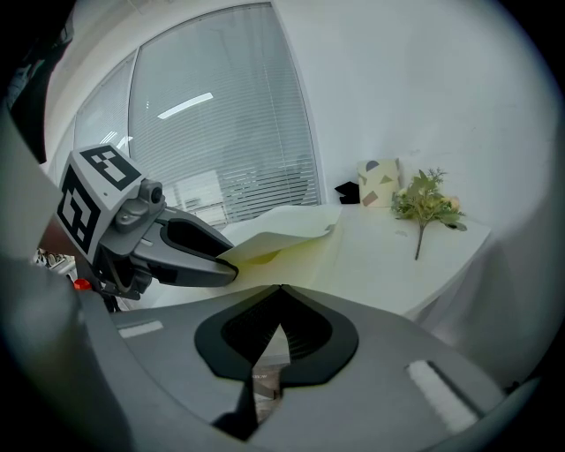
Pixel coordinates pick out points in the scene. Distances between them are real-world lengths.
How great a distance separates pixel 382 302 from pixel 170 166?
964 mm

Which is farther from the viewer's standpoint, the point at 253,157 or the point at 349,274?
the point at 253,157

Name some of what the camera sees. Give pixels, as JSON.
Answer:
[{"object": "raised cover", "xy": [282, 225]}]

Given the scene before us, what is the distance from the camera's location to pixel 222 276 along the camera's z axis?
121 mm

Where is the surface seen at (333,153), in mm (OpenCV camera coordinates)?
(243, -342, 591)

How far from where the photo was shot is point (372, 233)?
29.3cm

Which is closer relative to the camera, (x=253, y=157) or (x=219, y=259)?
(x=219, y=259)

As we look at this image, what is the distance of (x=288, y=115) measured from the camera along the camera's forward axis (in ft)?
1.832

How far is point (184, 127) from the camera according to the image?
52.1 cm

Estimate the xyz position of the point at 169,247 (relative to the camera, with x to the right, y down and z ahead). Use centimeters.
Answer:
(-10.5, 2.3, 9.9)

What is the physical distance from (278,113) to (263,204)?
1.554 ft

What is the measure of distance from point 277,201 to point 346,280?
0.560 metres

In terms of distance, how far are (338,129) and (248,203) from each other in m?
0.597

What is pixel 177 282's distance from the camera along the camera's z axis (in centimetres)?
9.8

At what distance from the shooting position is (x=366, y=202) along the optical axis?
49.2 cm

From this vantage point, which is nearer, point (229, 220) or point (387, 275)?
point (387, 275)

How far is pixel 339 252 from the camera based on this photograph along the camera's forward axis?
256 mm

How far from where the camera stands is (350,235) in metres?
0.311
